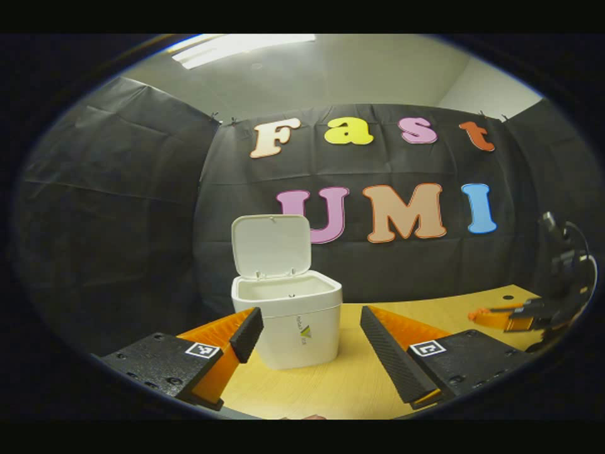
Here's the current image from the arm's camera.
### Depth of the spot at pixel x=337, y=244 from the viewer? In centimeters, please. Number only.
81.4

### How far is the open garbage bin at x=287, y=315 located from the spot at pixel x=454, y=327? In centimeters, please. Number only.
56.5

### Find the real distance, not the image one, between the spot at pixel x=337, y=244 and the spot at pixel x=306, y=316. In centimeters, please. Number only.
52.3

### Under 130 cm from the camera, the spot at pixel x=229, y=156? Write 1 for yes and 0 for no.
1

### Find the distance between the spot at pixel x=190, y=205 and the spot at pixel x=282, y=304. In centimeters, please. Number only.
82.9

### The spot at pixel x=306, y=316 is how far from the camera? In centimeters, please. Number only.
32.0

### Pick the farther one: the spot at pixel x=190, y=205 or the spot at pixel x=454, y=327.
spot at pixel x=190, y=205

